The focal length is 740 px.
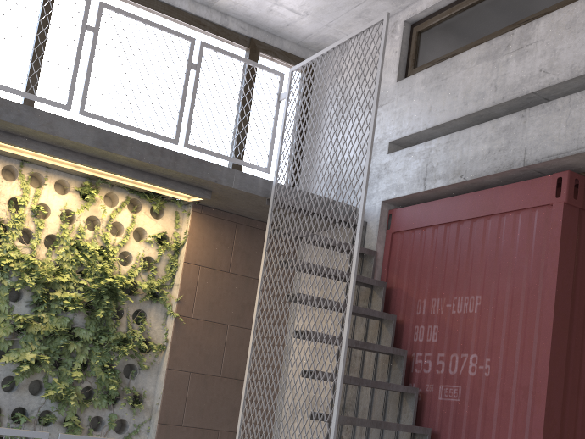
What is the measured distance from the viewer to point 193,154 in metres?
7.37

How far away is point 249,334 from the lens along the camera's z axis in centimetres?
720

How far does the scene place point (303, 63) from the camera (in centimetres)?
650

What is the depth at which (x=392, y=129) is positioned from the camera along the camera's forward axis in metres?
6.91

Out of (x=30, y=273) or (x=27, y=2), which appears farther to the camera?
(x=27, y=2)

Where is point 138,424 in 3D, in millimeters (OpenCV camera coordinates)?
(-1418, 1884, 6661)

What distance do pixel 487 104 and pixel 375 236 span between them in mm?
1516

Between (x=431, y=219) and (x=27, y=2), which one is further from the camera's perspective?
(x=27, y=2)

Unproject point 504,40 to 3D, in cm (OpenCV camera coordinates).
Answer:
(162, -137, 595)

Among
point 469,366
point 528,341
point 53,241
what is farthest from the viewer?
point 53,241

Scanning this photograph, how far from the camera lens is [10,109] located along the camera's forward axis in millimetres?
5482

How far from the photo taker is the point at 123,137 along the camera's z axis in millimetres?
5919

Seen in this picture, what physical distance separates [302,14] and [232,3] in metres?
0.69

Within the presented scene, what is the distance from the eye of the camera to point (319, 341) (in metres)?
5.29

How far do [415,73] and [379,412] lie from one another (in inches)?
120

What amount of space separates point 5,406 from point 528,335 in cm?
423

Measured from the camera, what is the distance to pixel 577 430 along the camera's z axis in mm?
5024

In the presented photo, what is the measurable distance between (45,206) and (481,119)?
3.79m

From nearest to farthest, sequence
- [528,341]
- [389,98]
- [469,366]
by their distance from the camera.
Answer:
1. [528,341]
2. [469,366]
3. [389,98]

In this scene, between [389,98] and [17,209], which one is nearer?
[17,209]

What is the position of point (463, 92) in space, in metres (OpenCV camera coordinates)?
(1.38, -1.01, 6.20)

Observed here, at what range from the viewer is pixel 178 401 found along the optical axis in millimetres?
6706

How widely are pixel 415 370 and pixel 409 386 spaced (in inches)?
11.9
